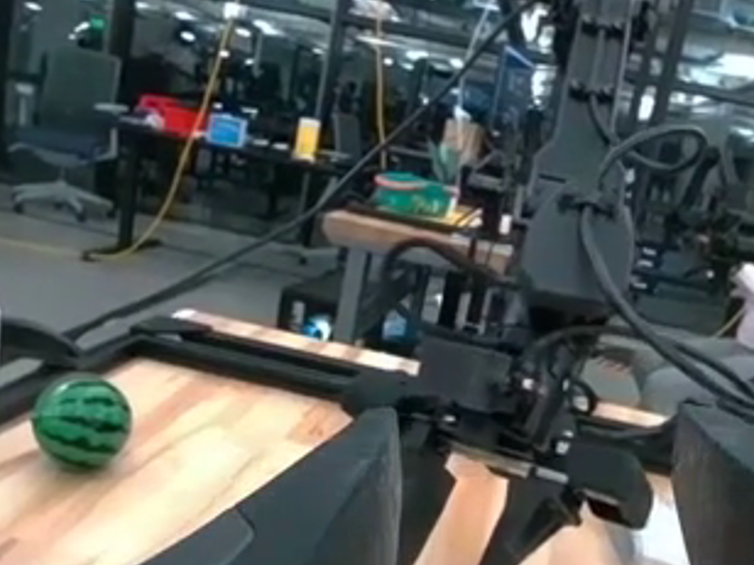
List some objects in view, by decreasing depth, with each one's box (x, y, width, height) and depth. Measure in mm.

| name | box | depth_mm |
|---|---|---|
| red box | [137, 95, 66, 42] | 4485 |
| blue box | [206, 113, 41, 36] | 4401 |
| yellow cup | [294, 117, 27, 44] | 4210 |
| green basket | [372, 171, 83, 47] | 2387 |
| green watermelon ball | [32, 377, 100, 93] | 517 |

